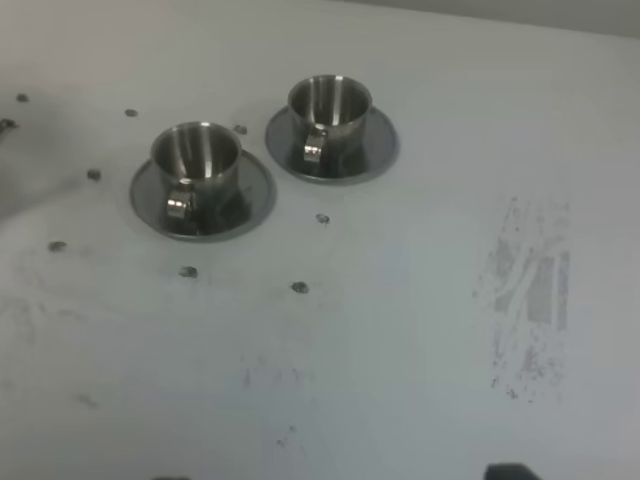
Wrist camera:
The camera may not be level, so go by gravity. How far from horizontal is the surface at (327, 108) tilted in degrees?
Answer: 46
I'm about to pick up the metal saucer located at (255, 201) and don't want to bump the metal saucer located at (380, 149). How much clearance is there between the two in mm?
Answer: 13
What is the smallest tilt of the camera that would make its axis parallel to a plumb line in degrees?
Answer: 46
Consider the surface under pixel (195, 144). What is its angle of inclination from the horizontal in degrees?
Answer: 46
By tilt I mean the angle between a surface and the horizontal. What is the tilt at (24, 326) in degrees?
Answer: 0
